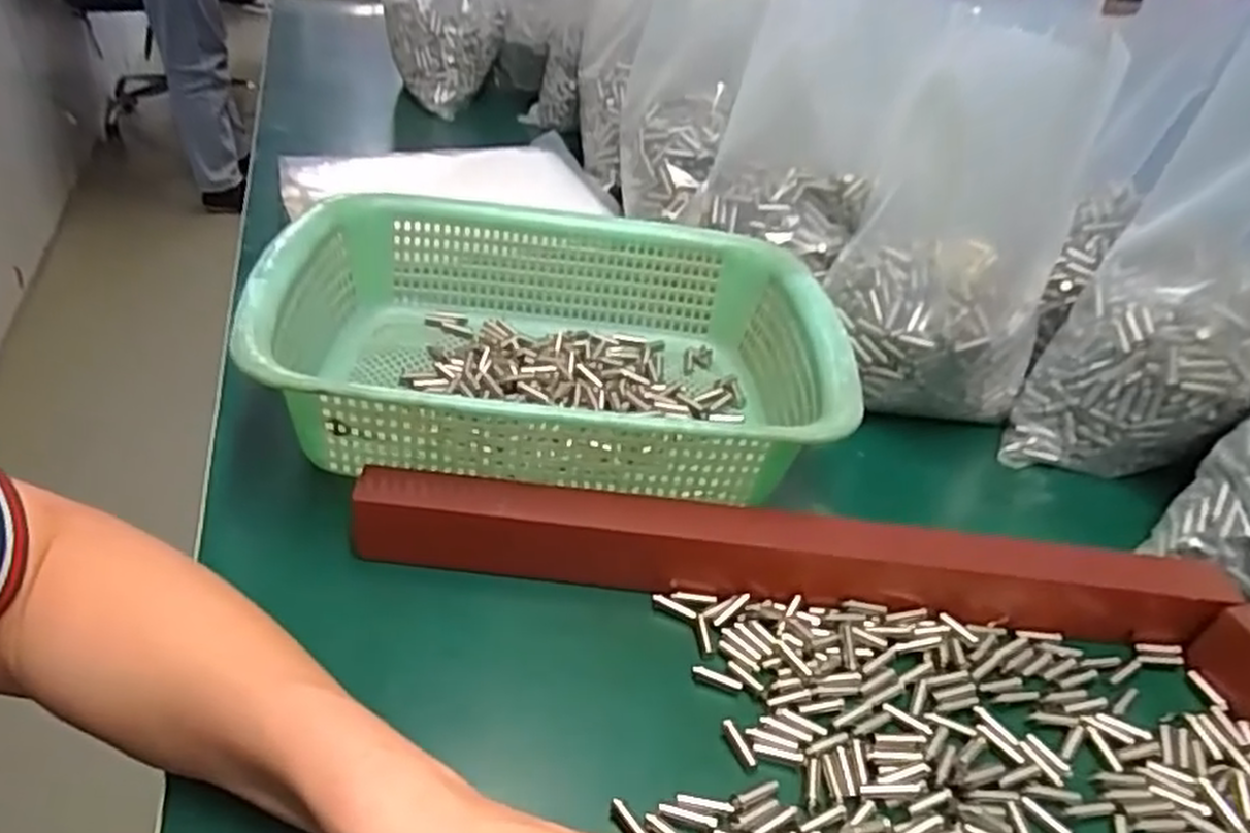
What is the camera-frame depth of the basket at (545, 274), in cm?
45.7
